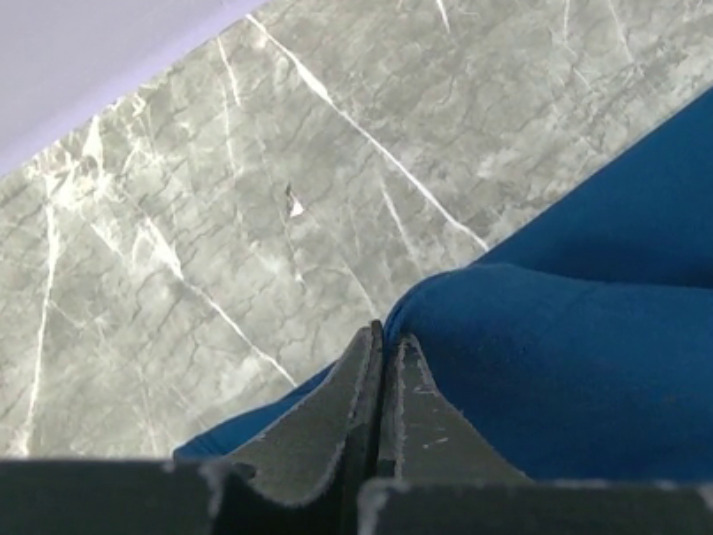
please estimate depth for the surface at (73, 78)
I need it in centimeters.
31.4 cm

Tell me the distance between the camera and the surface at (372, 199). I need it in centimeters.
30.4 cm

What's the depth to the surface at (455, 473)? I need it in centimeters.
7.6 cm

